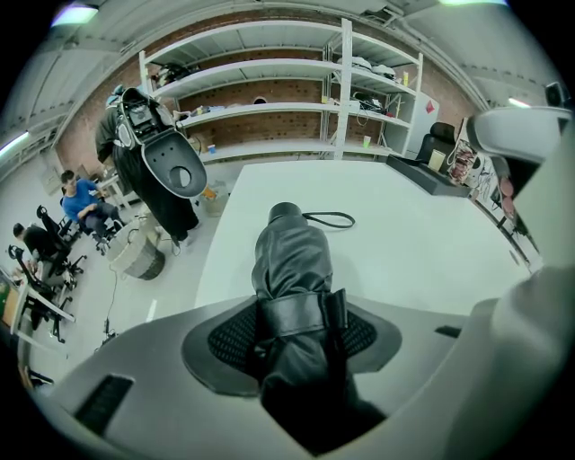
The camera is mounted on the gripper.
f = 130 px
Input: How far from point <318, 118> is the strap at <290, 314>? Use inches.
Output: 86.1 in.
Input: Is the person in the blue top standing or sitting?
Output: The person in the blue top is sitting.
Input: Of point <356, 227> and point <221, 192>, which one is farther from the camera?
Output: Point <221, 192>.
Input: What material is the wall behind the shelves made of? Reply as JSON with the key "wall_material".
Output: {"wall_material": "brick"}
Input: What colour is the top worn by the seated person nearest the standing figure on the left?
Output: Blue
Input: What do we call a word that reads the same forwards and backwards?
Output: A word that reads the same forwards and backwards is called a palindrome.
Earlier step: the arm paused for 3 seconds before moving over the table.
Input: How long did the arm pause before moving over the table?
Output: The arm paused for 3 seconds.
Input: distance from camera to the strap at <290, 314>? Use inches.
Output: 2.8 in.
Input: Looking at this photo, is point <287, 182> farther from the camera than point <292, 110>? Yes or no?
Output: No.
